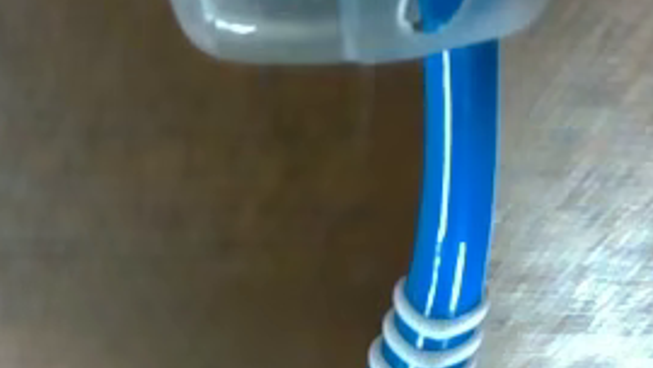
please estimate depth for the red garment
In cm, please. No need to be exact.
I'd need a view that shows the red garment, and this one doesn't.
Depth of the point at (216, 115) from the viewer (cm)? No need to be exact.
Maybe 7 cm.
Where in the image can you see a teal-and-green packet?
I can't spot any teal-and-green packet.
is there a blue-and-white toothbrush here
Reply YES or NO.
YES
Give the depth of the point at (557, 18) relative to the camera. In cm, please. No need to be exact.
The point at (557, 18) sits about 6 cm away.
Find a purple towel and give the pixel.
I don't see any purple towel in this image.
